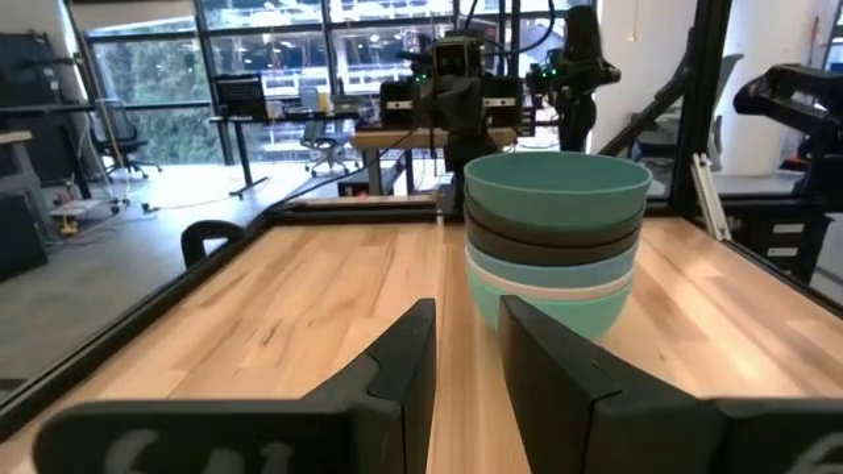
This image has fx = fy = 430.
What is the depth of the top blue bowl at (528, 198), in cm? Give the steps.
True span ≈ 13.1 cm
Edge pixels: (468, 190), (647, 190)
Span in the image = 647 − 468 = 179 px
Depth = focal length × true span ÷ span in the image = 430 × 13.1 ÷ 179 = 31.5 cm
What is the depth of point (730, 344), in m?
0.391
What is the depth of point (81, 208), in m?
3.596
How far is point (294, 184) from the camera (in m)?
4.598
